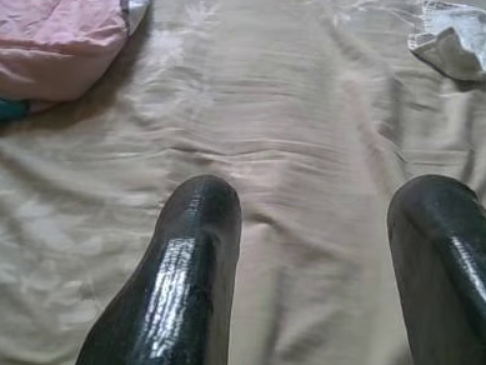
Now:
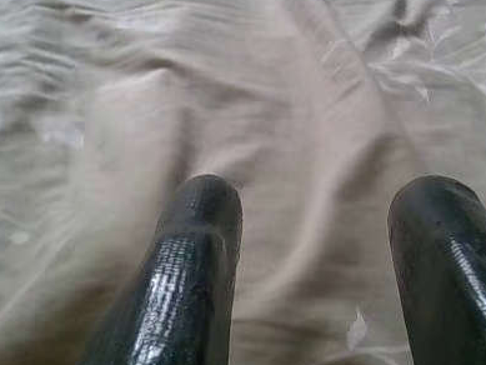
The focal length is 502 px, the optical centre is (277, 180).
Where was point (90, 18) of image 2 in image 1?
[211, 162]
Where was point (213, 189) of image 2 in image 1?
on the gripper
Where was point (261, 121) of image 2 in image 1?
[337, 285]
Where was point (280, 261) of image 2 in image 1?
out of view
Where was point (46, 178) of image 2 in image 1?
hidden
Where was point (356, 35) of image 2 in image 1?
hidden
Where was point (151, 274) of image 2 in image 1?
on the gripper
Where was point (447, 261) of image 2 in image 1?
on the gripper
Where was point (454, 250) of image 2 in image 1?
on the gripper
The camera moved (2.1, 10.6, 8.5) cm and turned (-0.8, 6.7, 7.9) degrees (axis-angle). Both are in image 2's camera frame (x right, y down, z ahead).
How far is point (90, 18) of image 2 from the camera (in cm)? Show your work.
Match in image 1: (211, 162)
Lens distortion: small
Without the rotation = (211, 162) rotated by (0.8, -6.7, -7.9) degrees = (148, 168)
Shift in y = 168 - 18 = 150 px
Pixels from centre = 168 - 180 = -12 px
Depth = (focal length * move down - pixels from centre * move ahead) / shift = (502 * 10.6 - (-12) * 8.5) / 150 = (5321.2 - (-102)) / 150 = 5423.2 / 150 = 36.2 cm
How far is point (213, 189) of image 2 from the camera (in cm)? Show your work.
Match in image 1: it moves with the camera, so can't triangulate
Estimated depth: about 9.2 cm
